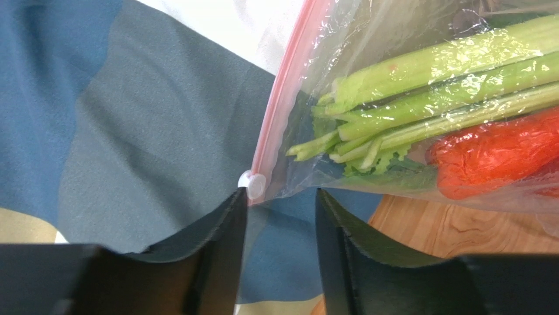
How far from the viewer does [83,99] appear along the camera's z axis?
169 mm

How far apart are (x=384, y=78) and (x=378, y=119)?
0.023m

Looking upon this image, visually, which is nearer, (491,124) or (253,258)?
(491,124)

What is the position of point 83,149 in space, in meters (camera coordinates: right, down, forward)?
(-0.121, -0.006, 0.170)

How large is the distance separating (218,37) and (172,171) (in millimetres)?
88

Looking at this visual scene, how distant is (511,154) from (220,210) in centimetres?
15.8

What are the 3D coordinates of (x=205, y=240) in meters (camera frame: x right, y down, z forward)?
(-0.022, 0.022, 0.078)

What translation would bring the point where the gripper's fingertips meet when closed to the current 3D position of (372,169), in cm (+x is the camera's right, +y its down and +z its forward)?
(5.8, -1.3, 3.2)

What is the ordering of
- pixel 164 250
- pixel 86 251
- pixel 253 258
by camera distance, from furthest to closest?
pixel 253 258, pixel 164 250, pixel 86 251

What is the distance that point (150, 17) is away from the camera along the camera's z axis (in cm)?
16.4

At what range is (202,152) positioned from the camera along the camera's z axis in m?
0.180

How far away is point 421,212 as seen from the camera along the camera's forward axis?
28.1 cm

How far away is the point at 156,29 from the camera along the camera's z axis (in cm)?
16.4

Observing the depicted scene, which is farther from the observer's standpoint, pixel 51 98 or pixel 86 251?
pixel 51 98

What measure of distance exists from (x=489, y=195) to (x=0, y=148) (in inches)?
11.89

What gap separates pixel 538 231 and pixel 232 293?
269 millimetres

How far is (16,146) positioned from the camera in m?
0.176

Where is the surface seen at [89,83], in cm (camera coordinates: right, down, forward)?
(-11.8, -4.7, 17.0)

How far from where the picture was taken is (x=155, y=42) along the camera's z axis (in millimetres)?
166

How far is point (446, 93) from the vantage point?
15.4 cm

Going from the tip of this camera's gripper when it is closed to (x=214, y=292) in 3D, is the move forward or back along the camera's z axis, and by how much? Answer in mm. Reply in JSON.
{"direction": "back", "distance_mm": 77}

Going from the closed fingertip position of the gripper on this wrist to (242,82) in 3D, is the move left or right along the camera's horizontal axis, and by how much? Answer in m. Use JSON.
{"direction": "left", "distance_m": 0.025}

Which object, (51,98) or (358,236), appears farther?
(51,98)

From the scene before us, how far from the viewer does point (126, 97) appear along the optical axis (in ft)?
0.562

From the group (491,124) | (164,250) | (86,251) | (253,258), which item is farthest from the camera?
(253,258)

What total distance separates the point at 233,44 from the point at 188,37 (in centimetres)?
2.7

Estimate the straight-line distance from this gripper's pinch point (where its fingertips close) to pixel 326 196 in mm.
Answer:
30
